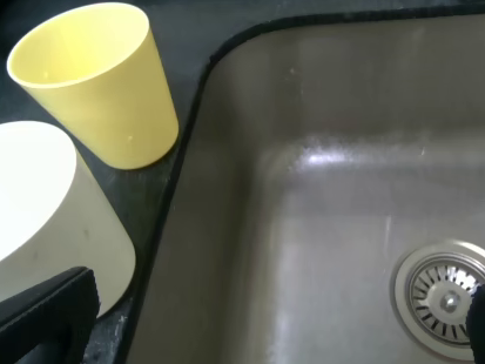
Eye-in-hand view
Tell me which way, left or right, the TCP should go for the drain located at (x=445, y=290).
Answer: right
to point at the yellow cup located at (x=101, y=81) how must the gripper move in left right and up down
A rough figure will do.
Answer: left by 95mm; up by 17mm
In which lateral direction, left or right, does the white cup located at (x=9, y=218) sit relative to the gripper?
Answer: left
